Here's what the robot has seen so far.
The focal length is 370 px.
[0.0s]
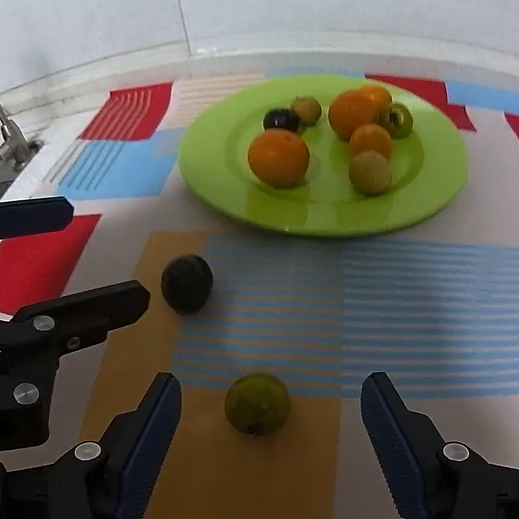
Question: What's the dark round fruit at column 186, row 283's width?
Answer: 1.2 inches

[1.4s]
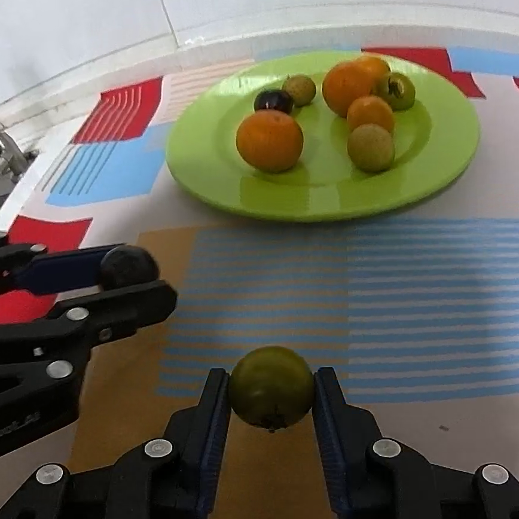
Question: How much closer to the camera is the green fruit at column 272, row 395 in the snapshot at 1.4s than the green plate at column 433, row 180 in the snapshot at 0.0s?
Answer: 4.8 inches

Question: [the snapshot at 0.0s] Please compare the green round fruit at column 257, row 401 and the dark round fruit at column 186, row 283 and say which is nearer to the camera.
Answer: The green round fruit

